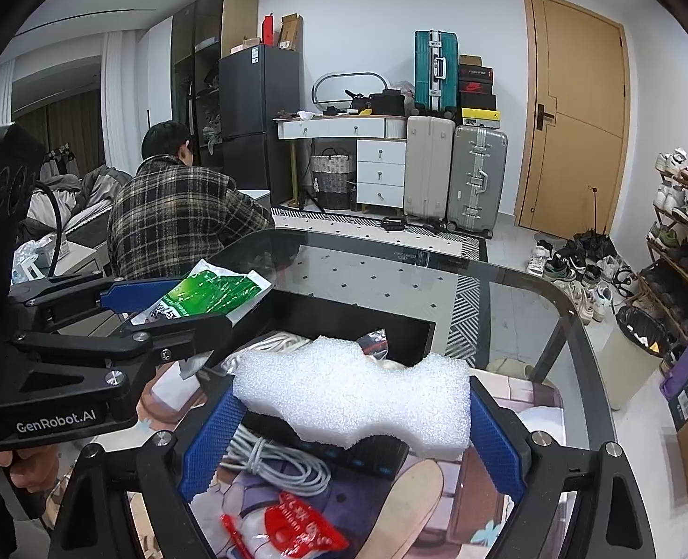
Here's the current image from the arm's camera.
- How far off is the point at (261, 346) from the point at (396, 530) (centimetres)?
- The distance of the point at (396, 530) from the point at (261, 346) is about 19.9 cm.
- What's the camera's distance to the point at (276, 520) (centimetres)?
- The camera sees the point at (276, 520) at a depth of 13.7 cm.
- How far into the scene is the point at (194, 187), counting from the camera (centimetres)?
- In camera coordinates, the point at (194, 187) has a depth of 73.3 cm.
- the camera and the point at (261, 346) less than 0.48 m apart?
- Yes.
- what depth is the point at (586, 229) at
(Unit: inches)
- The depth of the point at (586, 229) is 67.9 in.
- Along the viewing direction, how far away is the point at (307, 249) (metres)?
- In this image, the depth of the point at (307, 249) is roughly 0.575 m.
